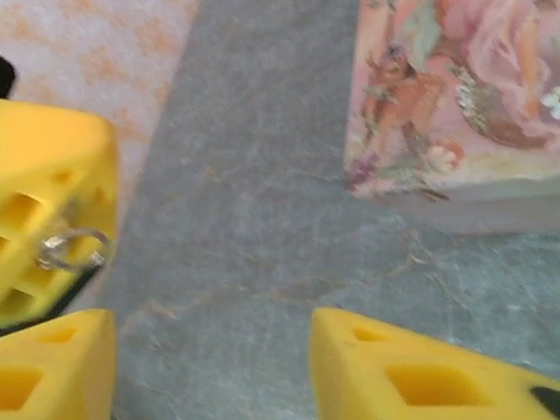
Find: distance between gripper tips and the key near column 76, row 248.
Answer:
Around 6.5 centimeters.
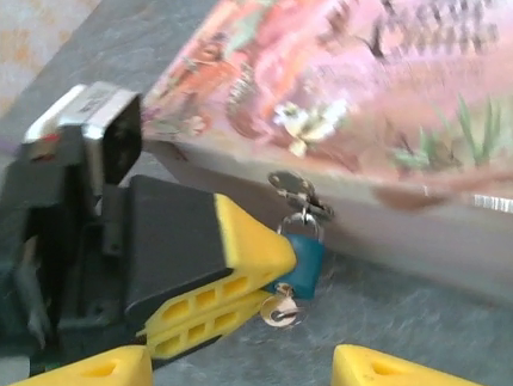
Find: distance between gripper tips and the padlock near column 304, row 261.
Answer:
Around 9.8 centimeters.
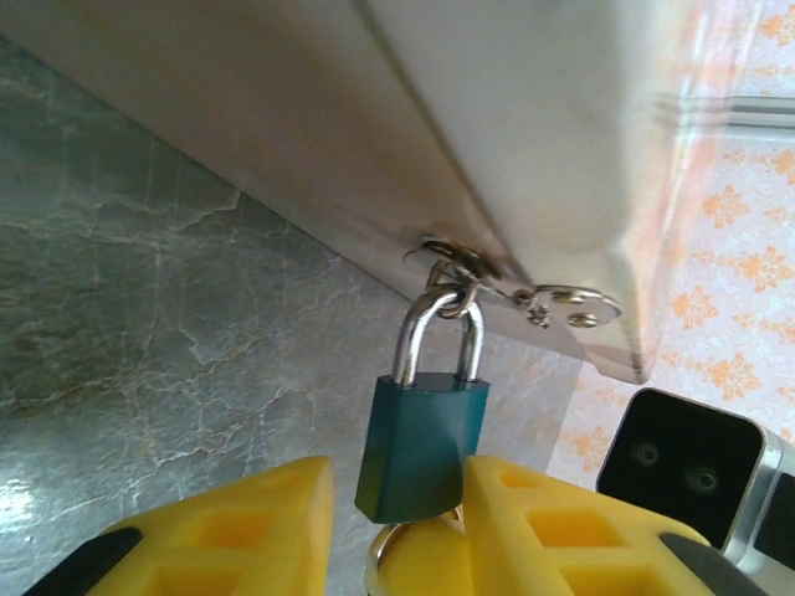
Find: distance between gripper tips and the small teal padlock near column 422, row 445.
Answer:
Around 1.3 centimeters.
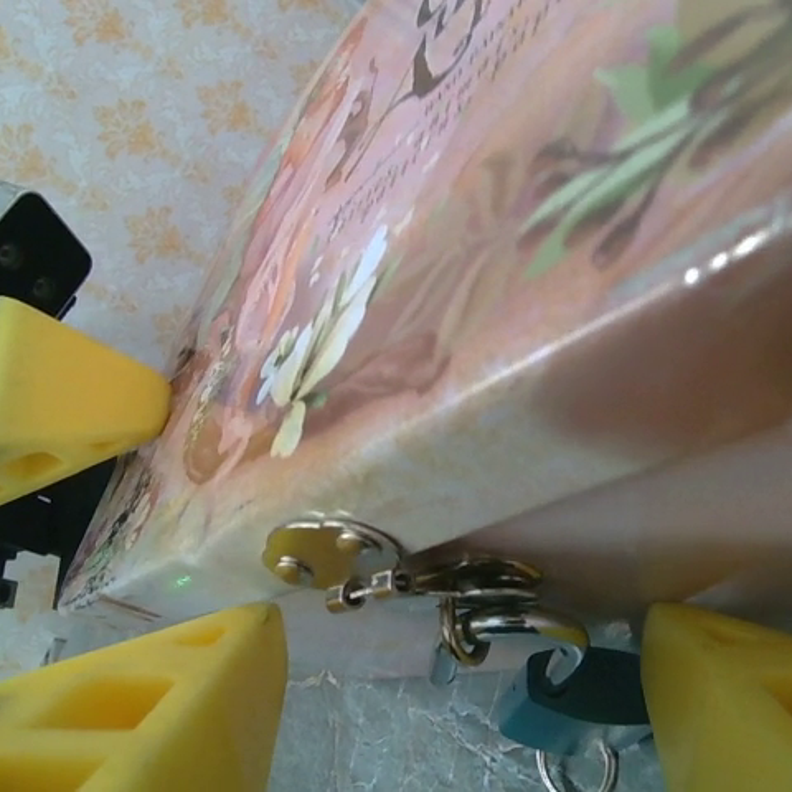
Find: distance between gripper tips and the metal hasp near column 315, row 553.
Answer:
Around 3.1 centimeters.
